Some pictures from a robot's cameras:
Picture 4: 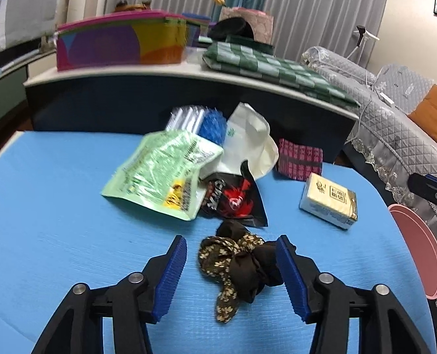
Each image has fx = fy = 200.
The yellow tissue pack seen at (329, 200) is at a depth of 21 cm.
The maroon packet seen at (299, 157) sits 27 cm from the camera.
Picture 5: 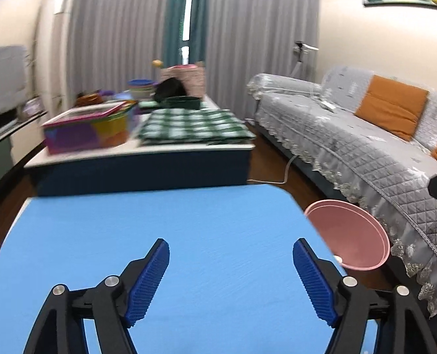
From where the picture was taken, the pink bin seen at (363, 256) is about 43 cm away.
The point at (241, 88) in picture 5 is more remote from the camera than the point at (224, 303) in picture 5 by 190 cm.
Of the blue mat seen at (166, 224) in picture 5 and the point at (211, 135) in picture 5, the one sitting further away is the point at (211, 135) in picture 5.
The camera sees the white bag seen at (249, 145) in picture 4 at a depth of 24 cm.
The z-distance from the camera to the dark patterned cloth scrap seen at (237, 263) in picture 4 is 13 cm.
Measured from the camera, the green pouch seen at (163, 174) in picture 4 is 19 cm away.
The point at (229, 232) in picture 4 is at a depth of 17 cm.
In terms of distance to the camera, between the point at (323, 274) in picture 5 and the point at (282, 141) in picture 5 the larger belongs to the point at (282, 141) in picture 5.
